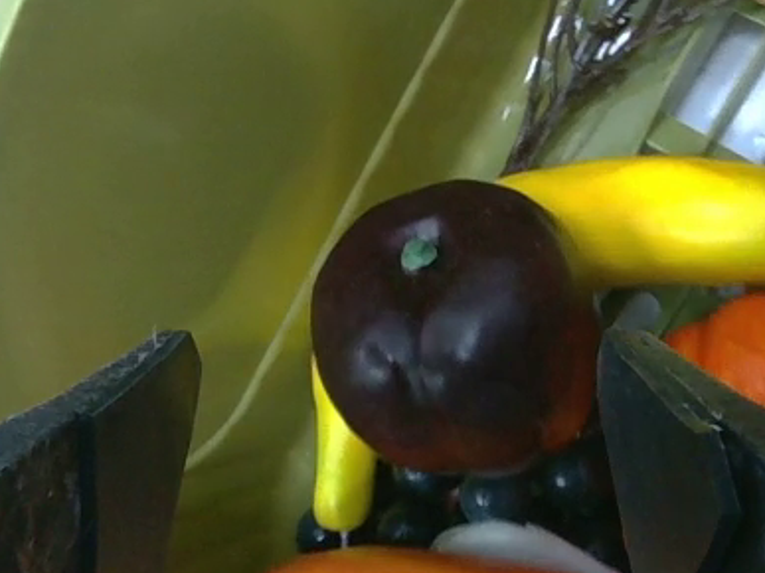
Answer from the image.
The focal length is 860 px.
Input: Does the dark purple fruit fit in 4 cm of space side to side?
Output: No
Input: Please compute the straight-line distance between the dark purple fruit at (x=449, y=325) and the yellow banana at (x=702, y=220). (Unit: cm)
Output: 6.3 cm
